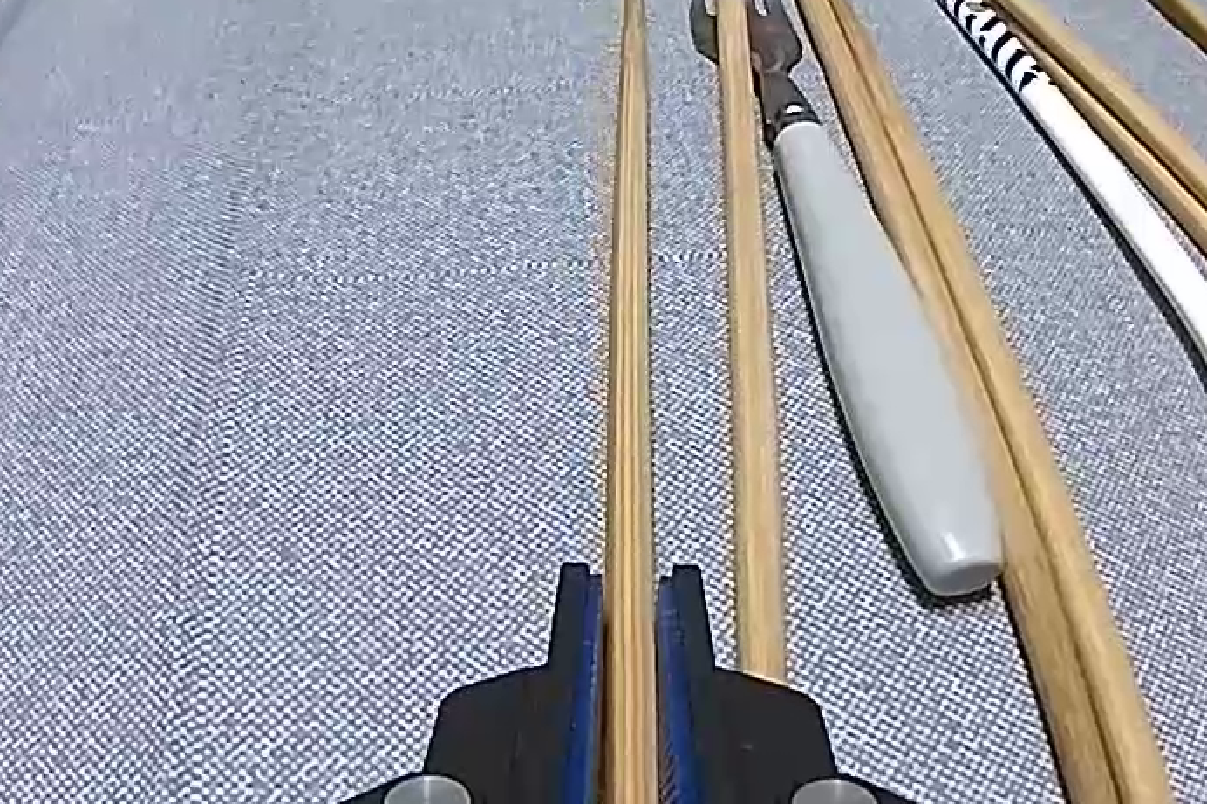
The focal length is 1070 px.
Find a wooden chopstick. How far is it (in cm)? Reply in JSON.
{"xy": [628, 311], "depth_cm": 17.1}
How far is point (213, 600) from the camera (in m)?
0.128
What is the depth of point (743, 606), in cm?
13.0
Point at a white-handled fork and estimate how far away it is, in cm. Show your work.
Pixel: (860, 311)
Edge pixels: (808, 308), (906, 270)
Size in pixels = √((906 - 808)² + (308 - 270)²) = 105 px
Actual size ≈ 1.7 cm
Distance from the camera = focal length × actual size / size in pixels = 1070 × 1.7 / 105 = 17.3 cm
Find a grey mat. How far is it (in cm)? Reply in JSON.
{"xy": [285, 241], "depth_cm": 18.3}
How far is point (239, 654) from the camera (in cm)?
12.3
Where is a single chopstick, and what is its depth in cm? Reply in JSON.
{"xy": [747, 311], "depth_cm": 17.0}
